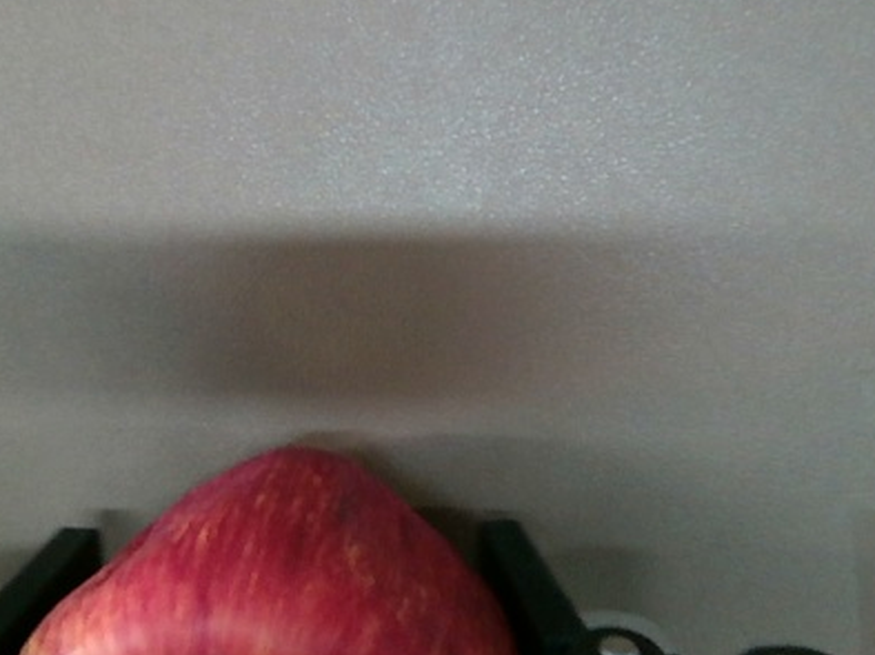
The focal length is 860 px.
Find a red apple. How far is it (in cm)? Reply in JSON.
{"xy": [292, 613], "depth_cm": 10.2}
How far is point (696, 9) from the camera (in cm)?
14.7
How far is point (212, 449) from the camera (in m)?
0.155
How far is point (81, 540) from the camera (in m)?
0.147
